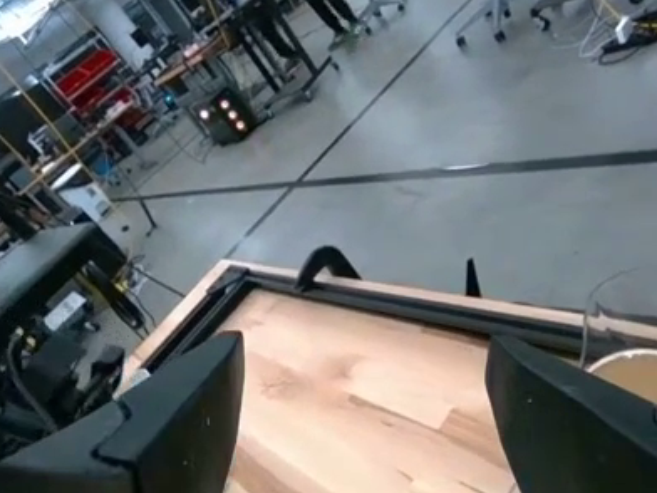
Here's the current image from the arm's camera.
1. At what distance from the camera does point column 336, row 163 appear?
3.52 meters
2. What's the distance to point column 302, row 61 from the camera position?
4.99 meters
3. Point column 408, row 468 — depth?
0.43 meters
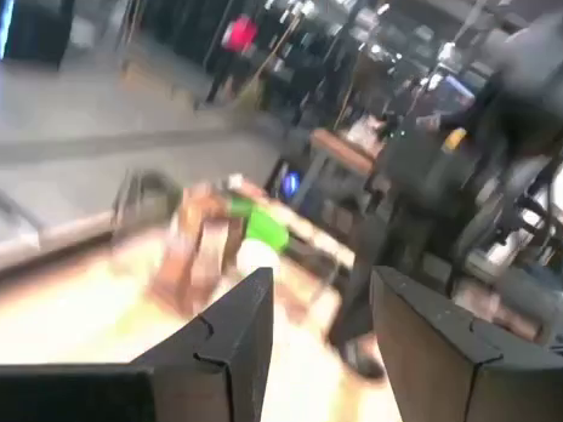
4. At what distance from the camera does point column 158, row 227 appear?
0.55 meters
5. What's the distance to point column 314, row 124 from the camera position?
4.51 meters
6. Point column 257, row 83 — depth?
4.59 meters
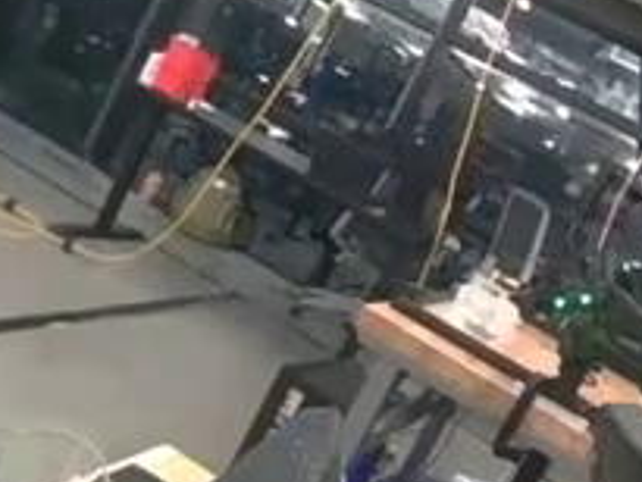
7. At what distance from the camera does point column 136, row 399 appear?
3.22 meters
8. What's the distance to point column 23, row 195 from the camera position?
4.76 meters
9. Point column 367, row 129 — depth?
4.71 meters
